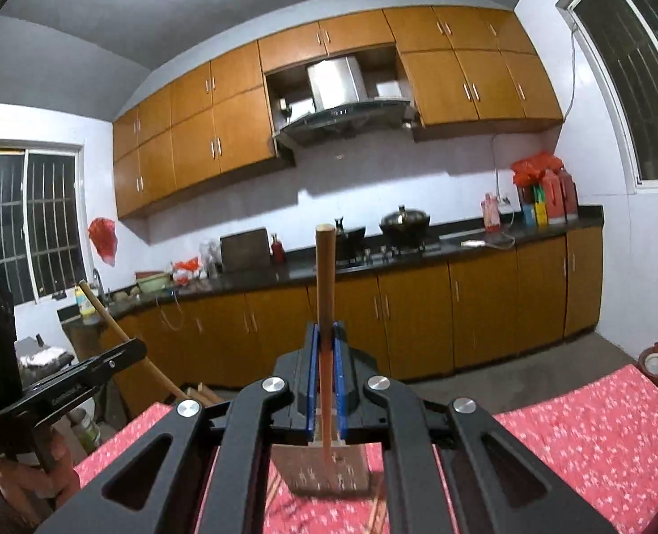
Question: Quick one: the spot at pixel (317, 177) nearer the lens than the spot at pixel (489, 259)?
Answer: no

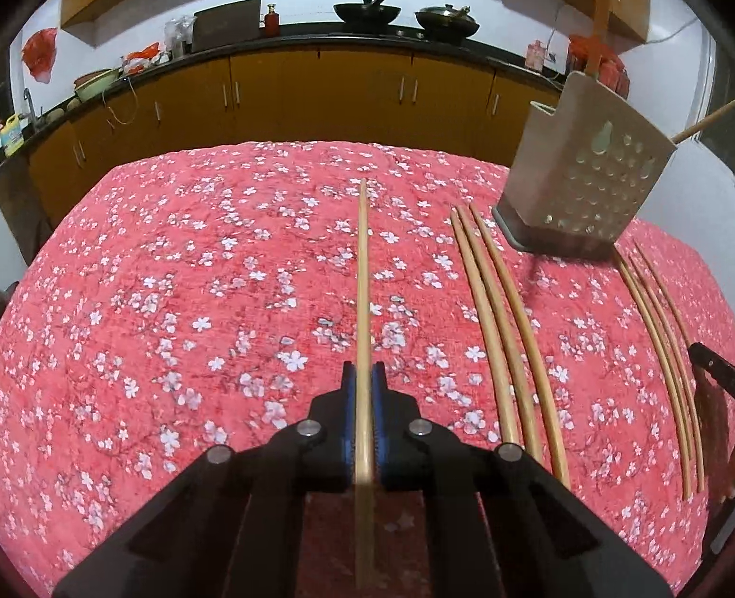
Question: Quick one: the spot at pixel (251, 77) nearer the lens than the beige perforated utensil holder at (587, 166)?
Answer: no

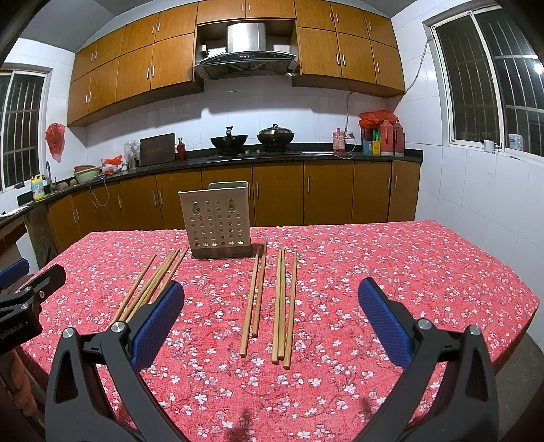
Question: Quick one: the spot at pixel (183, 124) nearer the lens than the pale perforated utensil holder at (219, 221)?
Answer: no

